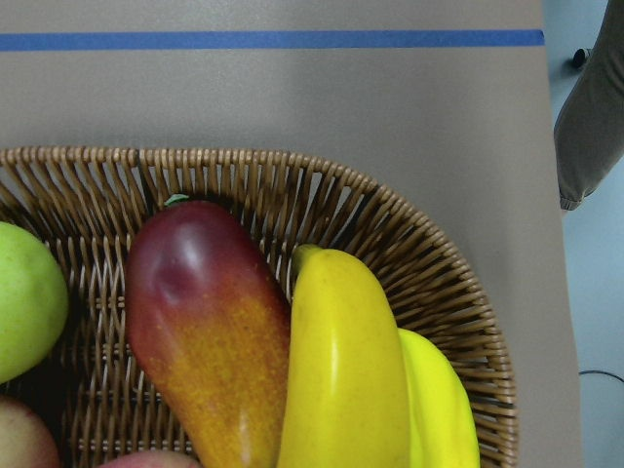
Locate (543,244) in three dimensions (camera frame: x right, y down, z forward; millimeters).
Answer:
(128, 7, 249)

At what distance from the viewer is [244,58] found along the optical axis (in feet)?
0.822

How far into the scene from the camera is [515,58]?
25.8cm

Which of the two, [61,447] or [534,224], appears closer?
[61,447]

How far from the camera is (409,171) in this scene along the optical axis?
24.9 cm

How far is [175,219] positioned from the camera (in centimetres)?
18.8

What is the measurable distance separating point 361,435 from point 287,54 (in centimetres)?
20.0

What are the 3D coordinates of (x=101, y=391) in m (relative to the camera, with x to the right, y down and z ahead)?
(-0.104, 0.079, 0.222)

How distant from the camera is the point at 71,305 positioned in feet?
0.739

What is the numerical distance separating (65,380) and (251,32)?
20.8 centimetres

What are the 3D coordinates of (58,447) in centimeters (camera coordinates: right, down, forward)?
(-12.3, 10.4, 21.8)

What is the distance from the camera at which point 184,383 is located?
6.83 inches

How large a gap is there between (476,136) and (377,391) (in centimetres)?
16.8

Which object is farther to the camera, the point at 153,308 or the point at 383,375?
the point at 153,308

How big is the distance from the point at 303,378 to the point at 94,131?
182 mm

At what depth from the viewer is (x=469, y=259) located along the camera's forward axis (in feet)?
0.809

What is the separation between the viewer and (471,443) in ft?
0.589

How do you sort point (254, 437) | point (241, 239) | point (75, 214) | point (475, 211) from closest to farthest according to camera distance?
point (254, 437) → point (241, 239) → point (75, 214) → point (475, 211)

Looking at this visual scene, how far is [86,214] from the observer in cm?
21.8

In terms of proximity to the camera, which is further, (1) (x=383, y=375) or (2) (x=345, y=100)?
(2) (x=345, y=100)

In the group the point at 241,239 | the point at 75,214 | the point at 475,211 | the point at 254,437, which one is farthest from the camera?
the point at 475,211

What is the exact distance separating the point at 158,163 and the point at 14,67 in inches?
4.78

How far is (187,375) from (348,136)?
0.149 m
